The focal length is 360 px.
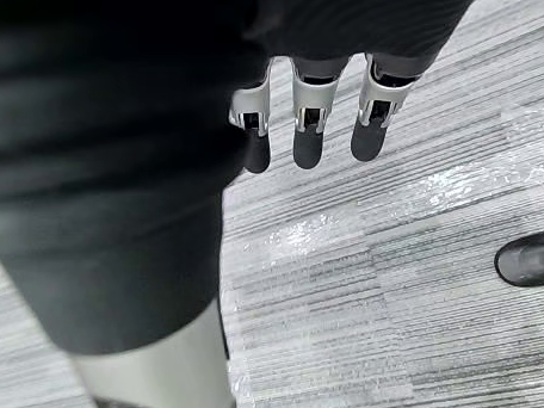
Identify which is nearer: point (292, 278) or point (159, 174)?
point (159, 174)

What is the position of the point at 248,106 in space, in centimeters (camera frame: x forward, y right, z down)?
(15.1, -1.0, -4.1)

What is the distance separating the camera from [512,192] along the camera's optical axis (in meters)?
0.496

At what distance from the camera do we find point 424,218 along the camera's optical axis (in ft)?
1.751

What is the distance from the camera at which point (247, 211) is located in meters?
0.643

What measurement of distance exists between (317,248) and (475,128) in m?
0.298

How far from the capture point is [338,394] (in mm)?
559

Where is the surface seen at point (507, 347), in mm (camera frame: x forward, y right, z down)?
(485, 318, 194)

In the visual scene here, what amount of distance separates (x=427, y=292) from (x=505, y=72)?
1.123ft

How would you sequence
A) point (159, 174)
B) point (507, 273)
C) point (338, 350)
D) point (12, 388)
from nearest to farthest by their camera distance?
point (159, 174) < point (507, 273) < point (338, 350) < point (12, 388)

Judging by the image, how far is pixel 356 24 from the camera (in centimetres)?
7.6

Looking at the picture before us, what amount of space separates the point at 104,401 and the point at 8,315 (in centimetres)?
101.0

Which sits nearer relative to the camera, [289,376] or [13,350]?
[289,376]

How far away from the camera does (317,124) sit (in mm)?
172

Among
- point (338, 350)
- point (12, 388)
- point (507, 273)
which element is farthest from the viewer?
point (12, 388)

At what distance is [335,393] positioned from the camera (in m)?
0.560

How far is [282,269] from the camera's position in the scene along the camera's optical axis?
0.609 meters

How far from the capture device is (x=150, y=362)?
64 mm

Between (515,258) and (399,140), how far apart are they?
228 millimetres

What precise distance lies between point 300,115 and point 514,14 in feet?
1.792

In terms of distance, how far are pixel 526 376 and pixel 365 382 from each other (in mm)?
212

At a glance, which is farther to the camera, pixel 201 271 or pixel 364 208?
pixel 364 208

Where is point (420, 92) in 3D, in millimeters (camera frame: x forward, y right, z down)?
(551, 232, -174)
